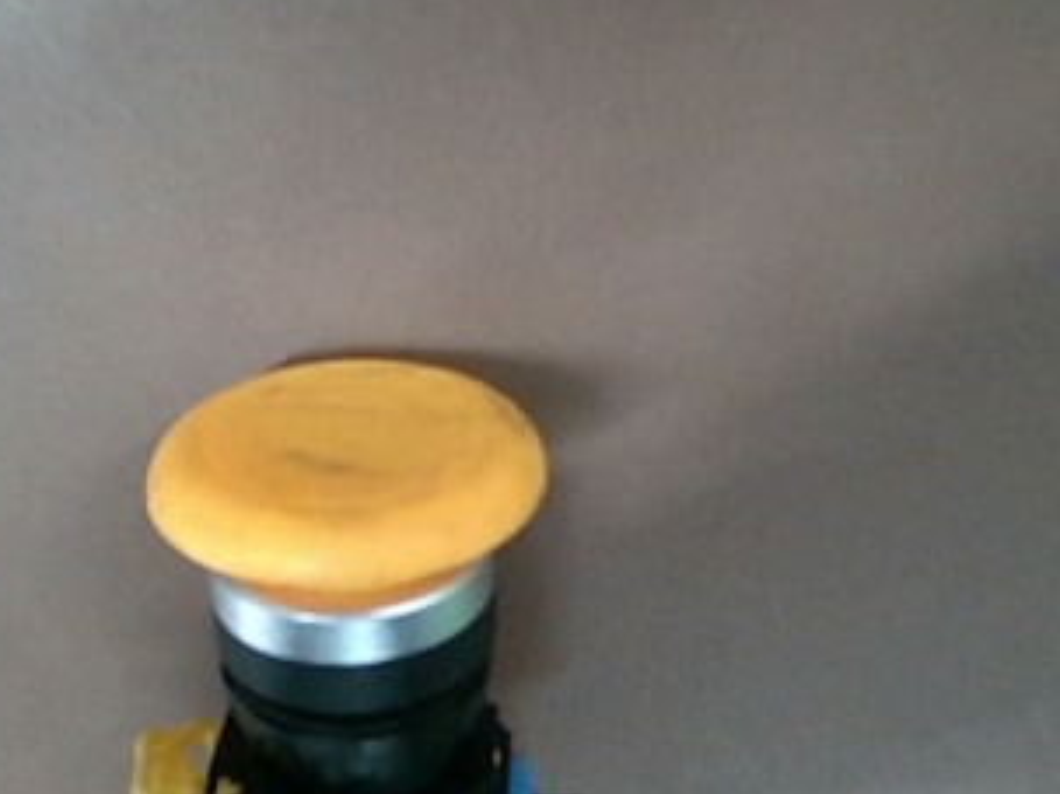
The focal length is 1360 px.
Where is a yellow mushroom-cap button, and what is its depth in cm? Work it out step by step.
Position in the image: (341, 484)
Edges: (148, 486), (543, 486)
Span in pixels = 543 - 148 = 395 px
Real span ~ 3.8 cm
Distance from the camera = focal length * real span / span in pixels = 1360 * 3.8 / 395 = 13.1 cm
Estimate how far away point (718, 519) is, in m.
0.15
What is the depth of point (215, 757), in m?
0.14
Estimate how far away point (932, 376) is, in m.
0.14
